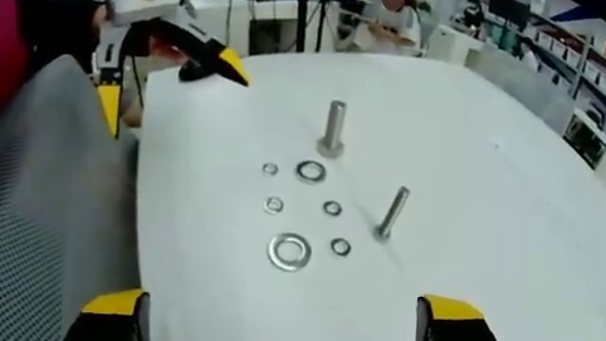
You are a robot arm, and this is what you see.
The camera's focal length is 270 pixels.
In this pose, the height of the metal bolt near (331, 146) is 0.067 m.
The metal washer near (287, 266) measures 0.037 m across.
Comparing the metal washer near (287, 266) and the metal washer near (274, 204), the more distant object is the metal washer near (274, 204).
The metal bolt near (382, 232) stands 0.058 m high.
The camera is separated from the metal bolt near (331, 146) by 0.312 m.
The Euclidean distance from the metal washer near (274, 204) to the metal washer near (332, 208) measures 0.058 m.
